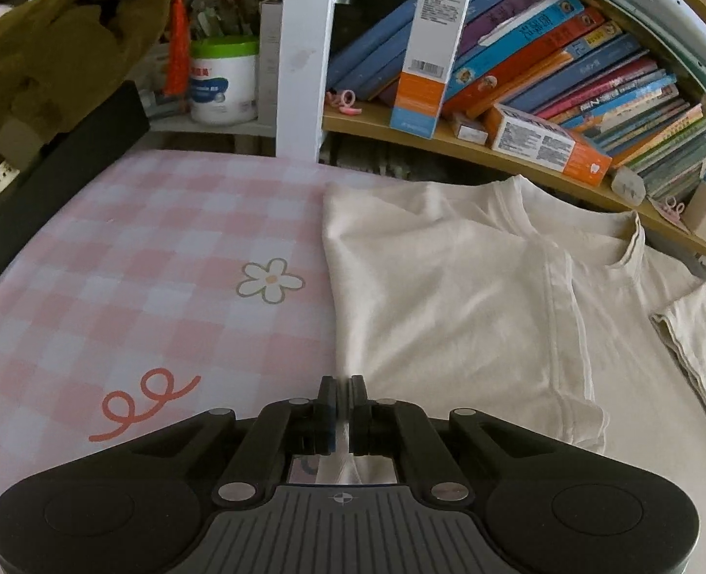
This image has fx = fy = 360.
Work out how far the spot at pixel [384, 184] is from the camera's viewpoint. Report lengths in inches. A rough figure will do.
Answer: 12 in
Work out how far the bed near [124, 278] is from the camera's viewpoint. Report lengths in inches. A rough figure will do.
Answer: 8 in
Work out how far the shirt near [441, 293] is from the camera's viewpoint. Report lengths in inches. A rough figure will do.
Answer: 9 in
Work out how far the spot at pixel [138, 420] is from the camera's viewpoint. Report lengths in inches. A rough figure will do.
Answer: 5 in
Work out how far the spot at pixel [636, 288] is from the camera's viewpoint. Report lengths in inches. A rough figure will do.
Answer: 10 in
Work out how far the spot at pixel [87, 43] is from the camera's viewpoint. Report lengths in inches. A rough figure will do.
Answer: 7 in
